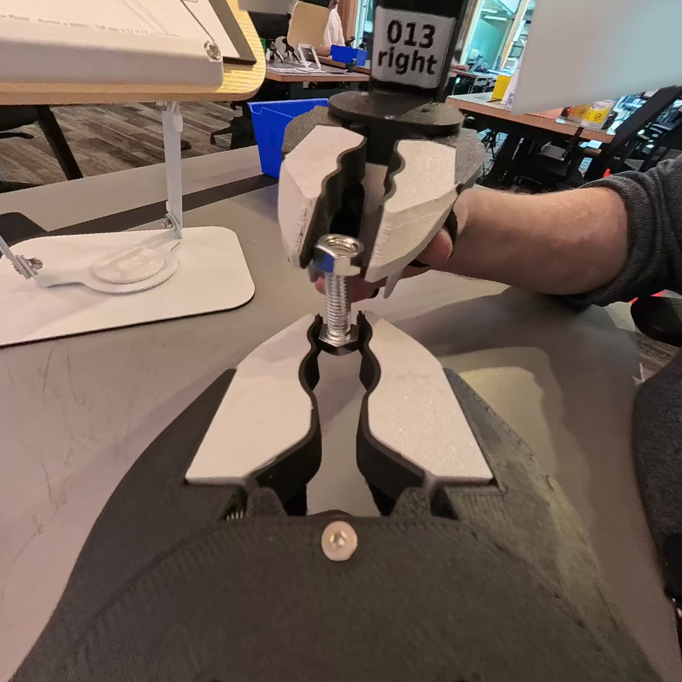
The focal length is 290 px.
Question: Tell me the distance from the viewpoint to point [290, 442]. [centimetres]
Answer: 7.0 cm

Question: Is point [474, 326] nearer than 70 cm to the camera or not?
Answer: yes

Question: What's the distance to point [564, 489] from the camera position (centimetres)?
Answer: 20.1 cm

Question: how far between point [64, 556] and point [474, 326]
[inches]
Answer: 13.8 in

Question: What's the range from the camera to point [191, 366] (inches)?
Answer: 9.2 in

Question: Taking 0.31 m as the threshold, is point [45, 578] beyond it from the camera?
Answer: no

